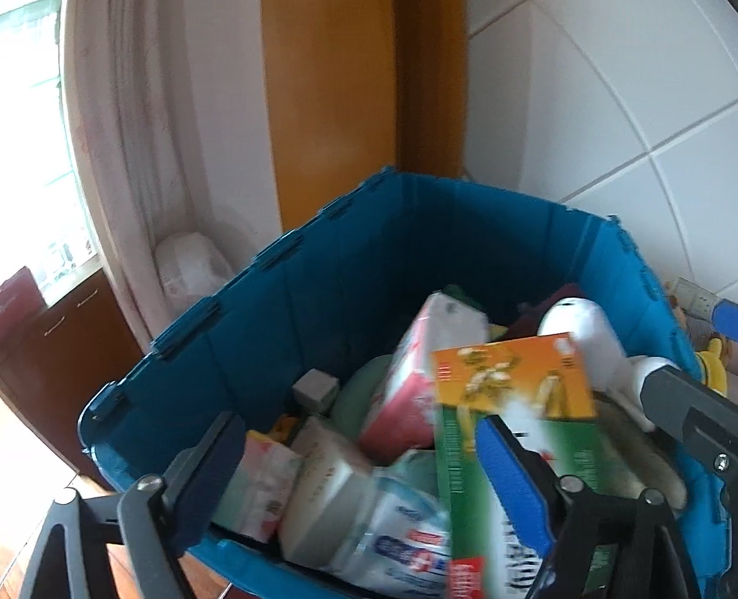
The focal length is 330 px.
How far does the camera sit from point (326, 454)? Answer in cm. Digits only. 19.7
How far does the camera sit from point (312, 395)? Answer in cm. Digits only. 31.7
How far does the camera sit from point (559, 324)? Answer in cm. Digits only. 18.3
